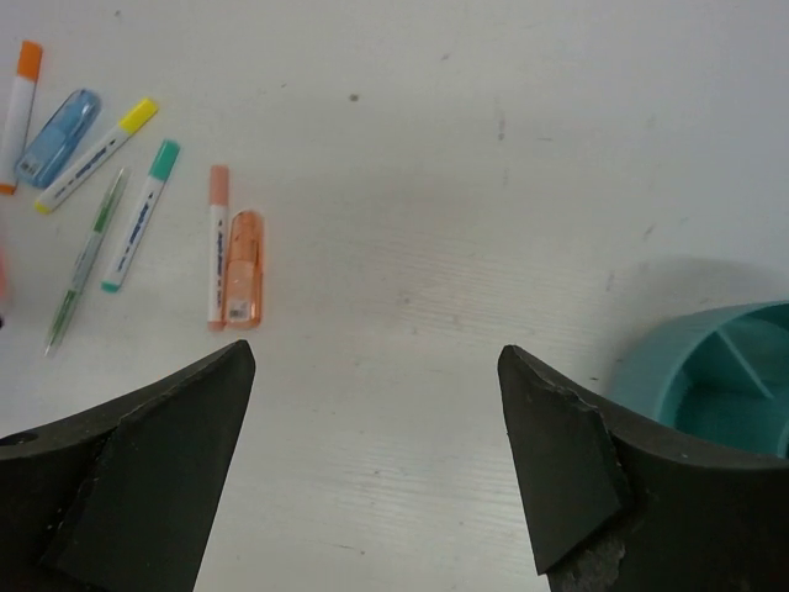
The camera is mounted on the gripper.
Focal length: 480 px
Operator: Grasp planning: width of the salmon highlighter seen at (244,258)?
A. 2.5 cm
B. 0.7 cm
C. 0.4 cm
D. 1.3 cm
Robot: A
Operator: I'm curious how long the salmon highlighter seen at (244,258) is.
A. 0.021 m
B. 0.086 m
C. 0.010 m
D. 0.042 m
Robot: B
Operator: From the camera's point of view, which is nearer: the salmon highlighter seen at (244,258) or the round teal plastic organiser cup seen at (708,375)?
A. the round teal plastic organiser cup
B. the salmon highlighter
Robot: A
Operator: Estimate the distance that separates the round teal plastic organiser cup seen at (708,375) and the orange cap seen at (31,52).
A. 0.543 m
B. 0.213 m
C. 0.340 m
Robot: A
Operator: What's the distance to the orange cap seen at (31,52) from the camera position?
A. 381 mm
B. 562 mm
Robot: A
